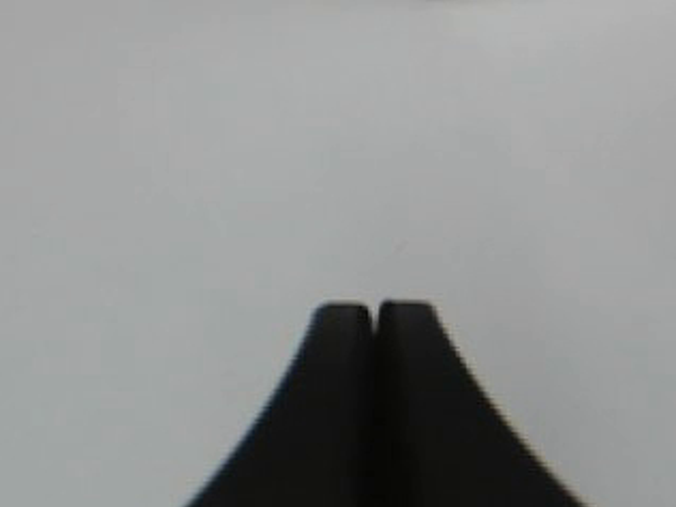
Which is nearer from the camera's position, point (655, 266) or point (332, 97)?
point (655, 266)

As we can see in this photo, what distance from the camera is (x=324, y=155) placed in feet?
1.560

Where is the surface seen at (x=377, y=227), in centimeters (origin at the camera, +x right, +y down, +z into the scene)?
(1.7, -1.1, 45.0)

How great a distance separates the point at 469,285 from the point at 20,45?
0.267m

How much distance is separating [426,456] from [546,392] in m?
0.323

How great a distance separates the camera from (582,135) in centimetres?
46.7

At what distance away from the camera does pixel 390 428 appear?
97mm

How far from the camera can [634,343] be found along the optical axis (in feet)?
1.339

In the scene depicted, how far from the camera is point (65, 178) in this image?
18.95 inches

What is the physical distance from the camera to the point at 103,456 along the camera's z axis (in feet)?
1.325

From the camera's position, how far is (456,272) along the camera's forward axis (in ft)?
1.423

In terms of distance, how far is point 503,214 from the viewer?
447mm

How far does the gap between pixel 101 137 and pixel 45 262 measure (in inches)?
2.73

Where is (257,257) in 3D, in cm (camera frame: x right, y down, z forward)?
(-3.3, 0.2, 44.7)

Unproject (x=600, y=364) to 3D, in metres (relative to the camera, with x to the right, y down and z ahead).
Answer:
(0.099, 0.041, 0.404)

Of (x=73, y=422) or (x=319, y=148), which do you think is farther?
(x=319, y=148)

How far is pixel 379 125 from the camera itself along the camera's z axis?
48.2cm

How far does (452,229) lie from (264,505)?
1.212 ft

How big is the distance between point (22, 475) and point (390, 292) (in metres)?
0.152

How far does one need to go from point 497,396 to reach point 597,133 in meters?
0.137

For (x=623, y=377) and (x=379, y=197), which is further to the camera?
(x=379, y=197)
